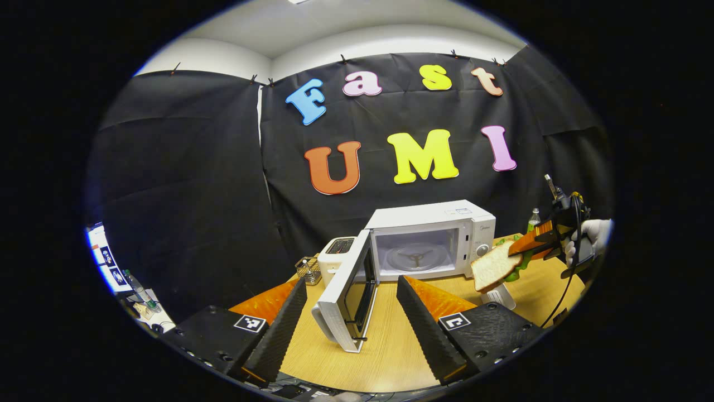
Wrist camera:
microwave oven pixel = (429, 239)
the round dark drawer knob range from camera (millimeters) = not in the image
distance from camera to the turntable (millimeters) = 616
